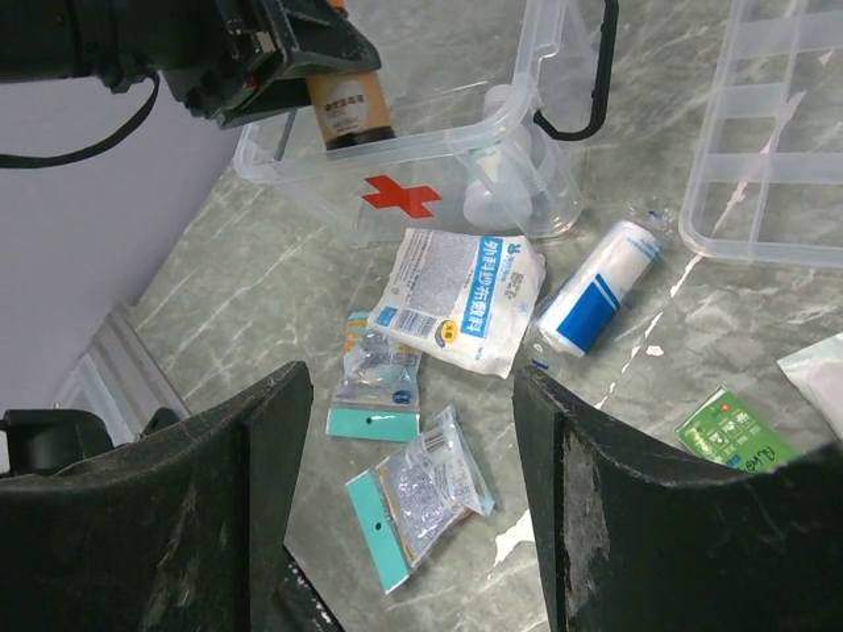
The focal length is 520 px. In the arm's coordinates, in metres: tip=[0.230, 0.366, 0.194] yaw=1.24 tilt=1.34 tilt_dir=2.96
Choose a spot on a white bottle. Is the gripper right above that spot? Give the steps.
White bottle: pixel (484, 211)
Spot straight below the gripper: (592, 455)
Error right in the picture ~ -0.045 m
Error up in the picture ~ 0.162 m
Picture right, in the arm's axes = (cos(yaw), sin(yaw)) = (cos(1.24), sin(1.24)) = (0.325, 0.946)
Picture up, in the arm's axes = (-sin(yaw), cos(yaw)) = (-0.946, 0.325)
Move = error right * picture right + error up * picture up = -0.045 * (0.325, 0.946) + 0.162 * (-0.946, 0.325) = (-0.168, 0.010) m
New position = tip + move = (0.230, 0.366) + (-0.168, 0.010) = (0.062, 0.376) m
Length of the move = sqrt((-0.168)**2 + 0.010**2) = 0.168 m
Lined up (within 0.02 m)? 0.168 >= 0.02, so no
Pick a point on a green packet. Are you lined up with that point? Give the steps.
Green packet: pixel (725, 433)
Spot straight below the gripper: (592, 455)
Error right in the picture ~ 0.069 m
Error up in the picture ~ 0.002 m
Picture right, in the arm's axes = (cos(yaw), sin(yaw)) = (cos(1.24), sin(1.24)) = (0.325, 0.946)
Picture up, in the arm's axes = (-sin(yaw), cos(yaw)) = (-0.946, 0.325)
Move = error right * picture right + error up * picture up = 0.069 * (0.325, 0.946) + 0.002 * (-0.946, 0.325) = (0.021, 0.066) m
New position = tip + move = (0.230, 0.366) + (0.021, 0.066) = (0.251, 0.432) m
Length of the move = sqrt(0.021**2 + 0.066**2) = 0.069 m
Lined up (within 0.02 m)? 0.069 >= 0.02, so no
